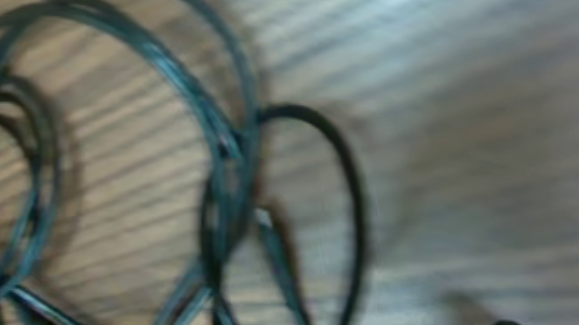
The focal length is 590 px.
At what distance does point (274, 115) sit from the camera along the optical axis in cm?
21.9

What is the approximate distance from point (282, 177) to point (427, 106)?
2.26 inches

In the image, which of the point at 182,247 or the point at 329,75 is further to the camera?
the point at 182,247

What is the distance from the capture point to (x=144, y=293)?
250 mm

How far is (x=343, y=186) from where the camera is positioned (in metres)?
0.220

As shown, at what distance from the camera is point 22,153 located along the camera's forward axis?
9.89 inches

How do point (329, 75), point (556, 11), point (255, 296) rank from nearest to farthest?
point (556, 11), point (329, 75), point (255, 296)

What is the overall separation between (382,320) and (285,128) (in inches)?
3.10

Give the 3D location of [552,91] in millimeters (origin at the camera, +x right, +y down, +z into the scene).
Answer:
(81, -23, 198)

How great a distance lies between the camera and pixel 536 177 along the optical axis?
0.669 ft

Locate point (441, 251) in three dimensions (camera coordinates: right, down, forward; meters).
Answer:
(0.051, 0.030, 0.216)

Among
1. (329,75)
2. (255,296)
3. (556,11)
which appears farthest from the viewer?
(255,296)

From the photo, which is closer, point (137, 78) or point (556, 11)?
point (556, 11)

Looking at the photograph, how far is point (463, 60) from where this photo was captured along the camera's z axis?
0.202 meters

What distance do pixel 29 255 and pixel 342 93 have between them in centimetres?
15.1

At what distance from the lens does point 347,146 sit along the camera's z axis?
216 mm

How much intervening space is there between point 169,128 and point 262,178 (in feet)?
0.139

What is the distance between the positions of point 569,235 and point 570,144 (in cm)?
2.9

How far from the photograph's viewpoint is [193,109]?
0.715 ft

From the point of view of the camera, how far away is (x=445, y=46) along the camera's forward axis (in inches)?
7.96

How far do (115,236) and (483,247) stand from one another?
0.144 metres

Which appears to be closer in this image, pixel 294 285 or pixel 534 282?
pixel 534 282

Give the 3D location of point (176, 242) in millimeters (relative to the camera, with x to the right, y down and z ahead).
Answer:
(-47, 33, 241)
